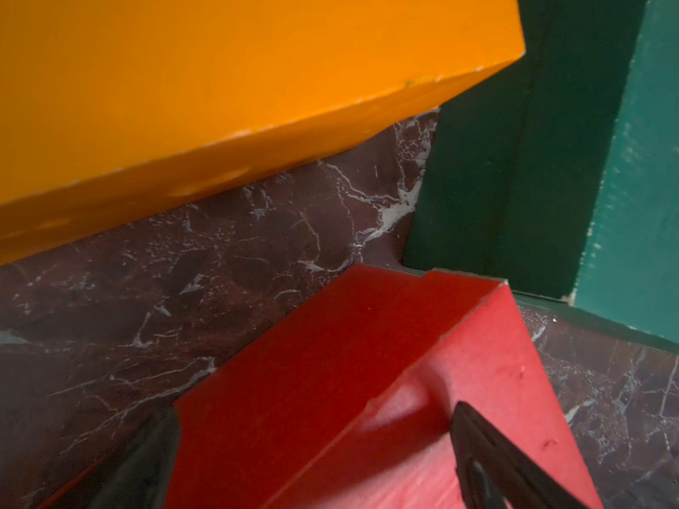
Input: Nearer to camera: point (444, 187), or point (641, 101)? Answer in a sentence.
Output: That's point (641, 101).
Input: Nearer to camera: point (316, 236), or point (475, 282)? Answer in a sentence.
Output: That's point (475, 282).
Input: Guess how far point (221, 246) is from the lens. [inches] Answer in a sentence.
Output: I'd say 7.0 inches.
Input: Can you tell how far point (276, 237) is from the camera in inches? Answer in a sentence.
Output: Its depth is about 7.5 inches.
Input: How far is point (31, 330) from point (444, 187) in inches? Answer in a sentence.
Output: My estimate is 10.4 inches.
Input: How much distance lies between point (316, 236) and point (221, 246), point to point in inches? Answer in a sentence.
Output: The distance is about 2.6 inches.
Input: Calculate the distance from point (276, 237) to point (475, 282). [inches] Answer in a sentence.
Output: My estimate is 4.8 inches.
